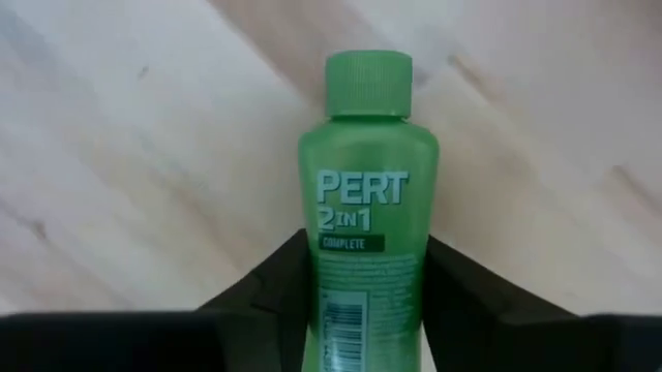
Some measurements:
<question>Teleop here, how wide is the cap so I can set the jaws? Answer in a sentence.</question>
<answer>For the cap, the width is 1.5 centimetres.</answer>
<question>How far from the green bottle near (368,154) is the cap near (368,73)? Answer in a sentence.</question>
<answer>Going straight from the cap near (368,73) to the green bottle near (368,154) covers 1.9 centimetres.</answer>
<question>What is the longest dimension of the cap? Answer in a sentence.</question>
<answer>Measured along its longest side, the cap is about 2.1 centimetres.</answer>
